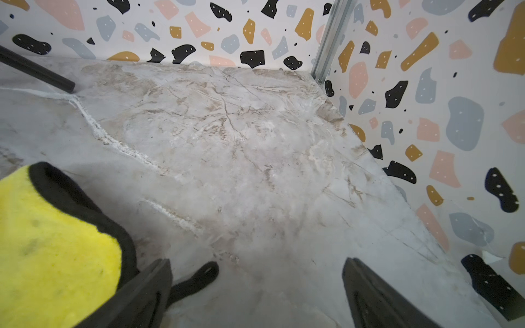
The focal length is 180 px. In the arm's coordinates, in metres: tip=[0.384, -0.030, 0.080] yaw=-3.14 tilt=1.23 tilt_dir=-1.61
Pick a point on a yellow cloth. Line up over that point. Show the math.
Yellow cloth: pixel (61, 261)
Where the gripper would land: (248, 295)
Offset right in the picture ≈ -0.127 m
Offset up in the picture ≈ 0.009 m
Picture right, in the arm's axes = (cos(yaw), sin(yaw)) = (cos(-3.14), sin(-3.14)) = (-1.000, -0.002)
Picture up, in the arm's axes = (-sin(yaw), cos(yaw)) = (0.002, -1.000)
Move = offset right · picture right + offset up · picture up = -0.127 · (-1.000, -0.002) + 0.009 · (0.002, -1.000) = (0.127, -0.009) m
New position = tip + move = (0.384, -0.030) + (0.127, -0.009) = (0.511, -0.039) m
Distance to move = √(0.127² + (-0.009)²) = 0.127 m
Lined up to begin with (within 0.02 m)? 0.127 ≥ 0.02, so no
